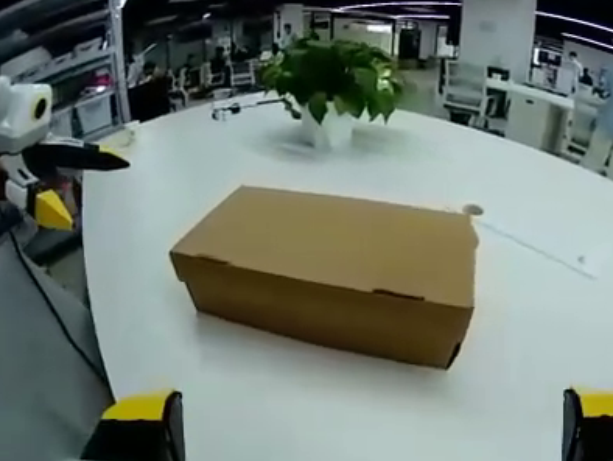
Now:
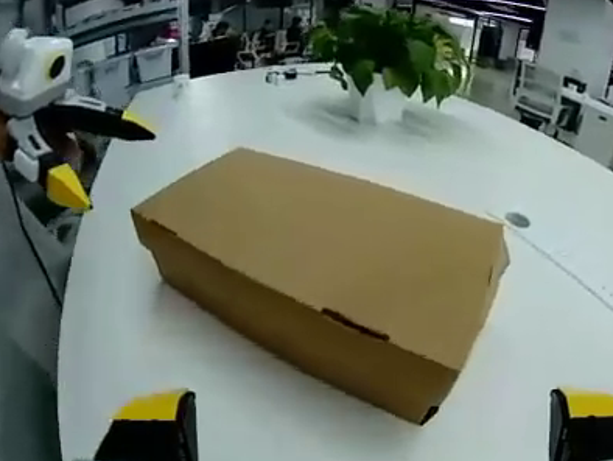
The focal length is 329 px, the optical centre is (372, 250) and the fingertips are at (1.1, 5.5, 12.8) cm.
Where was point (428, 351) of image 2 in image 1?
[448, 301]
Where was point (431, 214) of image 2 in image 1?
[406, 214]
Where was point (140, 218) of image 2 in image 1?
[182, 257]
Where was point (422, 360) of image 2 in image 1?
[447, 308]
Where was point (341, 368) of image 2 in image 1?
[381, 335]
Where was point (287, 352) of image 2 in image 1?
[325, 339]
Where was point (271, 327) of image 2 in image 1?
[311, 321]
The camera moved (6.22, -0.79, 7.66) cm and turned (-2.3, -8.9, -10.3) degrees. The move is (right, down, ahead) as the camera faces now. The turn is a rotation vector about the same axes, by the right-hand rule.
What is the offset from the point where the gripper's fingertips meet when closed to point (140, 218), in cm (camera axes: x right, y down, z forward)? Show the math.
In image 1: (182, 257)
Lens distortion: too large to triangulate
Depth by eye ≈ 23.6 cm
Right of the camera ≈ -20.4 cm
Down from the camera ≈ -2.8 cm
Offset = (right, down, depth) − fingertips = (-20.4, -2.8, 23.6) − (1.1, 5.5, 12.8) = (-21.5, -8.3, 10.8) cm
Between the fingers? no
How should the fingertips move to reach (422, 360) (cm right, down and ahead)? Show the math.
In image 1: (447, 308)
Lens distortion: small
Corrected for the turn = (447, 308) rotated by (2.3, 8.9, 10.3) degrees = (491, 315)
Shift in x = 491 − 422 = 69 px
Pixels from centre = 491 − 372 = 119 px
Depth = (focal length × move right − pixels from centre × move ahead) ÷ shift = (329 × 6.22 − 119 × 7.66) ÷ 69 = (2046.38 − 911.54) ÷ 69 = 1134.84 ÷ 69 = 16.4 cm
Right of the camera ≈ 2.7 cm
Down from the camera ≈ 5.8 cm
Offset = (right, down, depth) − fingertips = (2.7, 5.8, 16.4) − (1.1, 5.5, 12.8) = (1.6, 0.3, 3.6) cm
Between the fingers? no
